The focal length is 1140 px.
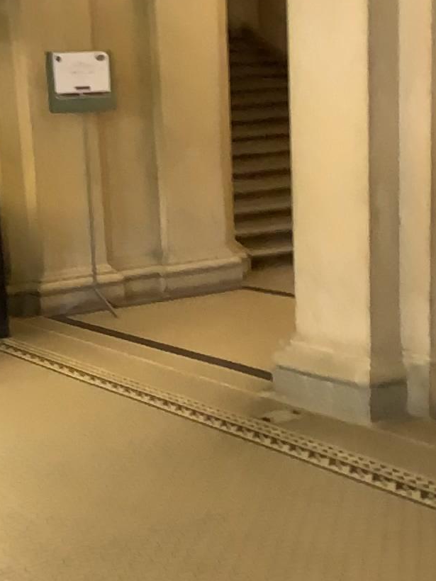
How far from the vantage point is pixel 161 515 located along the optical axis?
3971 millimetres

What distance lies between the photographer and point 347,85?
5008 millimetres

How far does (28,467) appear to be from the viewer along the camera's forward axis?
4.55m

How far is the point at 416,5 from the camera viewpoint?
16.0ft

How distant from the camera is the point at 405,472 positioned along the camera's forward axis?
14.0ft
